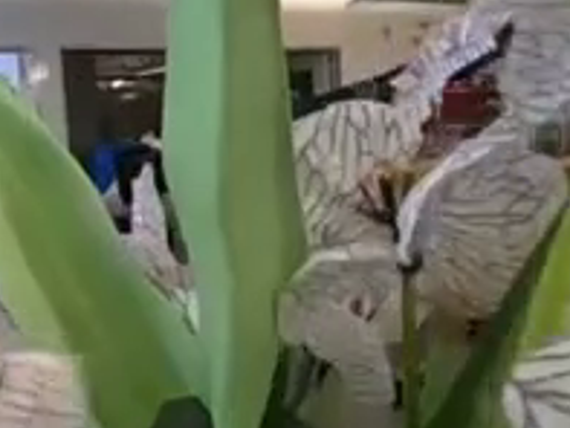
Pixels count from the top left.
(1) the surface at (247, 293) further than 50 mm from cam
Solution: Yes.
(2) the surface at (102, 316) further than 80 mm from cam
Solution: Yes.
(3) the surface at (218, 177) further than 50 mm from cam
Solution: Yes.
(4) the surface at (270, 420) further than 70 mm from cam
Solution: Yes.
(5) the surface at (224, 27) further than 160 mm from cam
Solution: No.
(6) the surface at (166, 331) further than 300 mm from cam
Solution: No.
